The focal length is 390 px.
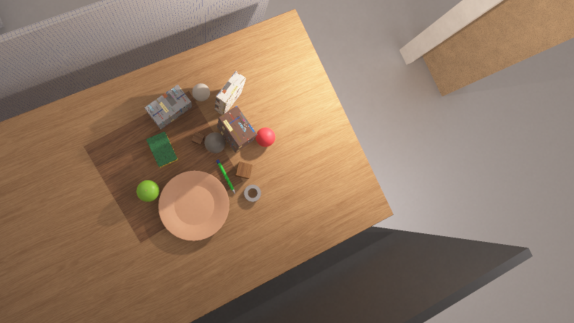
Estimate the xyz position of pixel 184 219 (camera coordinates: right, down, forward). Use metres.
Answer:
(-0.323, 0.181, 1.234)

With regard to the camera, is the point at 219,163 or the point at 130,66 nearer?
the point at 219,163

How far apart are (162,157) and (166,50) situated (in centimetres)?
60.9

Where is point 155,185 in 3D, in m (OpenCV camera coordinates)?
(-0.401, 0.072, 1.189)

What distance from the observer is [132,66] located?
1.611m

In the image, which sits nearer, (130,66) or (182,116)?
(182,116)

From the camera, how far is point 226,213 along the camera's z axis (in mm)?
1243

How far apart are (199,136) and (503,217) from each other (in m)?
2.030

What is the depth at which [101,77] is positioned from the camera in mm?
1568

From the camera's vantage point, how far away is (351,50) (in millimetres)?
2352

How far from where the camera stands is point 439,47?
2273 millimetres

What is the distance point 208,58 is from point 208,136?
27.9 cm

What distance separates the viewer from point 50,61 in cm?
126.8

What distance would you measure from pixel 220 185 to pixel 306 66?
0.509 metres

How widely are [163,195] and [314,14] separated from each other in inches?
62.08

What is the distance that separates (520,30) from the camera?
5.833 ft

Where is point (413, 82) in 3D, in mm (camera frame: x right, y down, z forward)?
(762, -479, 2414)

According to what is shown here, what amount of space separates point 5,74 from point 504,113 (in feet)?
8.525

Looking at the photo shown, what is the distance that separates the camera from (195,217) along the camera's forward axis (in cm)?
124.1

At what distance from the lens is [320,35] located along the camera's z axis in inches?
91.39

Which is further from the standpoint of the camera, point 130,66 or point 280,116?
point 130,66
